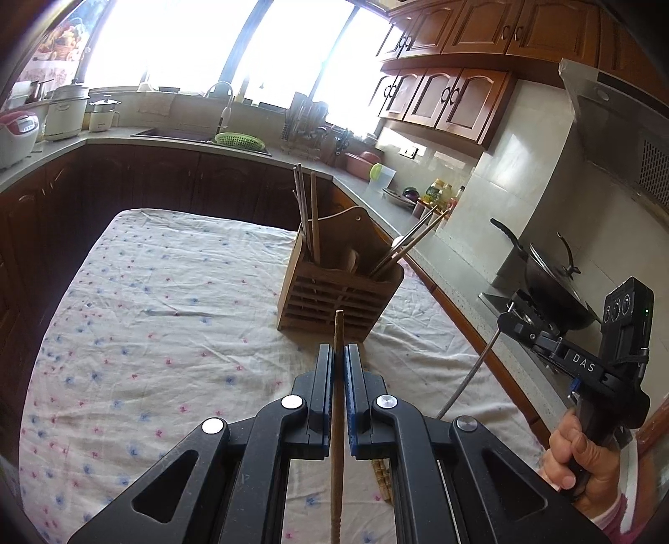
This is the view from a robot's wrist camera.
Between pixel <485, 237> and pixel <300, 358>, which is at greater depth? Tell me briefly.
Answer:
Looks like pixel <485, 237>.
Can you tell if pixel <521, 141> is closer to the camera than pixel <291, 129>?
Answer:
yes
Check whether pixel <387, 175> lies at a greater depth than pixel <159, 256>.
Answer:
yes
